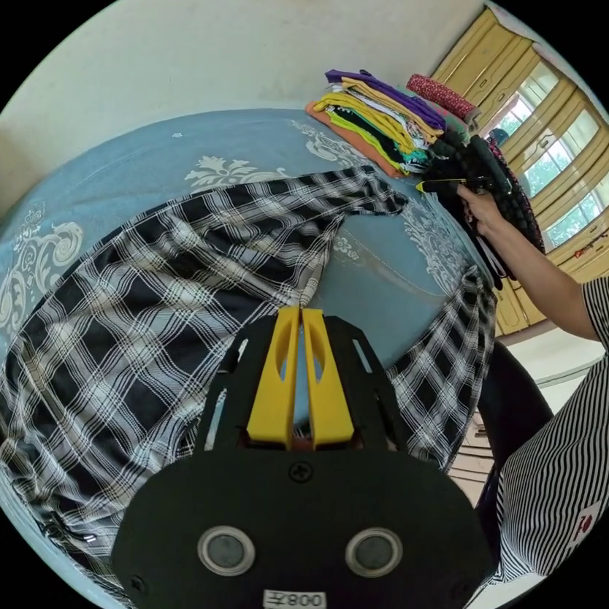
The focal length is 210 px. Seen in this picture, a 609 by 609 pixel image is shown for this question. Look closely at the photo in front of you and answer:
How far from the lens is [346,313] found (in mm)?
316

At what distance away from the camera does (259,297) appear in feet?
0.904

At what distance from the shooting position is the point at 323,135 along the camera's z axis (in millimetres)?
601

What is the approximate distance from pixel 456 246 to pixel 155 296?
32.27 inches

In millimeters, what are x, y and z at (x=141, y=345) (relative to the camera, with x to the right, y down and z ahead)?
(-198, 46, 197)

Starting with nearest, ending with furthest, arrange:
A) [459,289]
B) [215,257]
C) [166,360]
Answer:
[166,360]
[215,257]
[459,289]

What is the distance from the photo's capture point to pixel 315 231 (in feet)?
1.198

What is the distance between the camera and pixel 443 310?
1.295ft

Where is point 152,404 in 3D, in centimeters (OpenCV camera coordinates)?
(-17.3, 11.2, 17.6)

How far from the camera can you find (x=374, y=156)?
1.985ft

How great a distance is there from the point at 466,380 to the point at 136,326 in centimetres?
58.6

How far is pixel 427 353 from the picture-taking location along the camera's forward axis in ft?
1.096

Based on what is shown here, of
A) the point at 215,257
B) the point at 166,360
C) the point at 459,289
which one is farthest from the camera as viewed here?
the point at 459,289

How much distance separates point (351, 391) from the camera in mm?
73

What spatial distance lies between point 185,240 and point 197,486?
0.317 metres

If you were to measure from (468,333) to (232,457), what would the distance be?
0.548 m

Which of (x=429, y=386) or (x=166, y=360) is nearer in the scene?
(x=166, y=360)

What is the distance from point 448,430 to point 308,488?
40.0 centimetres

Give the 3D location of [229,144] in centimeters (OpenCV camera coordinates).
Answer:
(-18.7, -41.1, 41.0)

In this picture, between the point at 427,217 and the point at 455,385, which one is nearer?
the point at 455,385

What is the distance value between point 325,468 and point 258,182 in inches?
17.65

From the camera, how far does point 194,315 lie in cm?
23.6
